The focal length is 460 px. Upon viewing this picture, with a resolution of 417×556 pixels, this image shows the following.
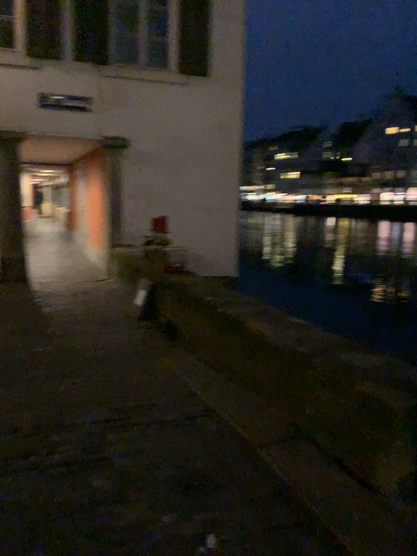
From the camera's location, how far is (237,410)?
298cm

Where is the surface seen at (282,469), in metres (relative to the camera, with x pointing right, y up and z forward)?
(0.38, -1.00, 2.33)

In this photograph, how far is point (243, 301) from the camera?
3.82 metres

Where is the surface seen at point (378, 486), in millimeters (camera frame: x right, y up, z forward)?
(778, -981, 2098)

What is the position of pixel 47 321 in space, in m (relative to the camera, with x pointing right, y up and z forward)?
(-1.73, -0.54, 4.97)

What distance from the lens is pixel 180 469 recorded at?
7.82 ft

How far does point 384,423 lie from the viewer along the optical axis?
2102 mm

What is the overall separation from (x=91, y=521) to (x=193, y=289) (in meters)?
2.73

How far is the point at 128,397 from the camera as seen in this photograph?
3238 millimetres

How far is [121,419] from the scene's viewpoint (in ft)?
9.51

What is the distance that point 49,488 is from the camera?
213 centimetres

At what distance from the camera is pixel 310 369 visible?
8.60 feet

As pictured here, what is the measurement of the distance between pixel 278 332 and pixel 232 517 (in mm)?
1294

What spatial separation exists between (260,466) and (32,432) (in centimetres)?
132

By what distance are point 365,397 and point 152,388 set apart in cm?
170

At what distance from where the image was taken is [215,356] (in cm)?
390

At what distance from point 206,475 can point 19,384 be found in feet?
5.55
